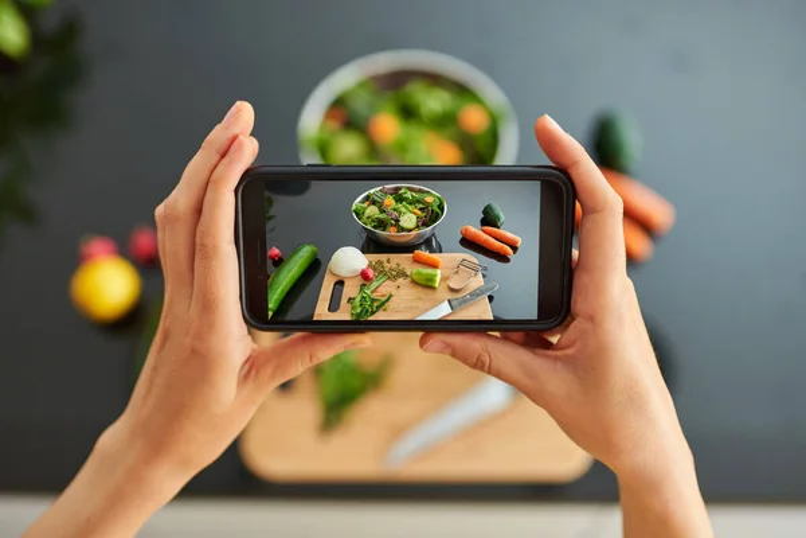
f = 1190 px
Operator: What's the distance between the carrot @ 642,202 and the knife @ 453,420? Answer in feet. Roughly is fine.
Robot: 1 foot
Operator: 0.088 feet: is the carrot @ 642,202 wider than that?
[A] No
[B] Yes
Robot: B
Operator: How far does the camera sit from the knife @ 453,420?
[A] 4 feet
[B] 2 feet
Robot: A
